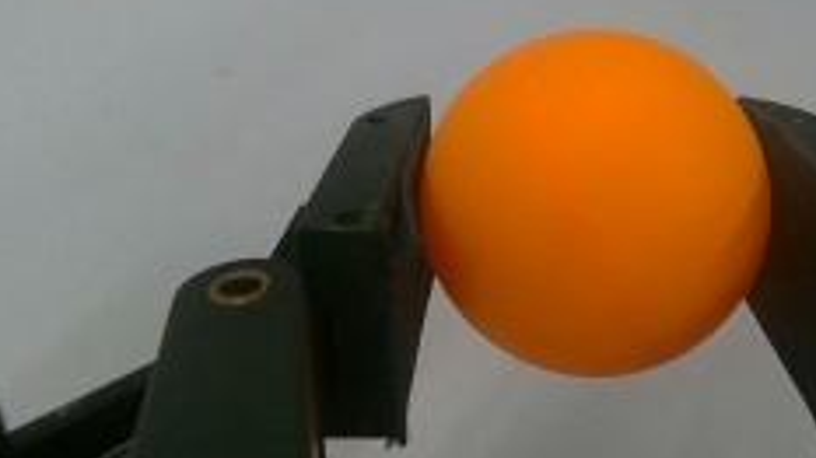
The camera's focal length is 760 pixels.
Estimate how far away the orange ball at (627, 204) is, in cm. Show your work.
Real size ≈ 4.1 cm
Edge pixels: (422, 204), (768, 204)
Size in pixels = 768 - 422 = 346 px
Depth = focal length × real size / size in pixels = 760 × 4.1 / 346 = 9.0 cm
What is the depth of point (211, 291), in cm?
7.1
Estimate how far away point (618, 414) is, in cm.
16.3
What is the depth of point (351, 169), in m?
0.088
